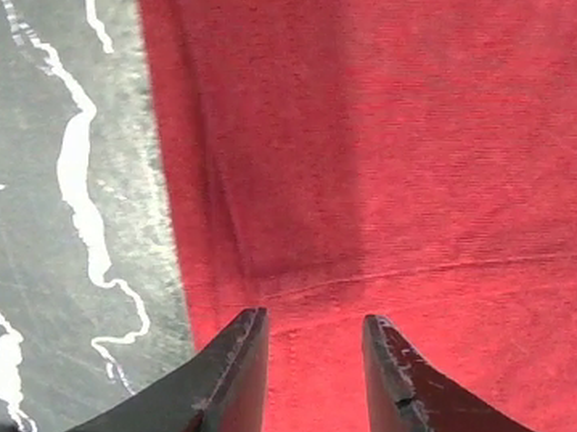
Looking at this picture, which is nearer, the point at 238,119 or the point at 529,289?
the point at 238,119

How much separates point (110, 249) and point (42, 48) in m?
0.052

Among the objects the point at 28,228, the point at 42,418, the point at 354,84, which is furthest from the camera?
the point at 42,418

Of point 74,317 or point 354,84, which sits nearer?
point 354,84

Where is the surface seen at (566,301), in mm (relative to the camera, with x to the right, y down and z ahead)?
(77, 24, 168)

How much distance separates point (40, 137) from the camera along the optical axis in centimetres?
14.8

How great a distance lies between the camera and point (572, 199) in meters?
0.152

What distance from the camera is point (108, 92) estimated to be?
0.142 meters

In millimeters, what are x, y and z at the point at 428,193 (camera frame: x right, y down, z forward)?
(34, -5, 152)

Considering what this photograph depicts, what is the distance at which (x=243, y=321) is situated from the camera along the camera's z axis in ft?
0.440

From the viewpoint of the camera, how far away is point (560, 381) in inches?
7.21

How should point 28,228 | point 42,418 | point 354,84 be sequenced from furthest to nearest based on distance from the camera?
point 42,418 → point 28,228 → point 354,84

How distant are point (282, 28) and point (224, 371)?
0.234ft

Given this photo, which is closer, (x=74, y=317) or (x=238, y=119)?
(x=238, y=119)

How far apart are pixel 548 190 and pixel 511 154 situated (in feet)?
0.047

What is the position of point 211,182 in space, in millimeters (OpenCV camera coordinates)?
(-18, -8, 150)

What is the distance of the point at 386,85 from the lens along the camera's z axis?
139 mm

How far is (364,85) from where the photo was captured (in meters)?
0.139

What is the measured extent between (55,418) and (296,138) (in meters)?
0.121

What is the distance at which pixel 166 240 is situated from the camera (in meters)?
0.161

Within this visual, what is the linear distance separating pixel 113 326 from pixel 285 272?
5.3 cm

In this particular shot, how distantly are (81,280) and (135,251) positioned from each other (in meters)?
0.018

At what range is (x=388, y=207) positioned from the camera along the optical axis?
0.154m
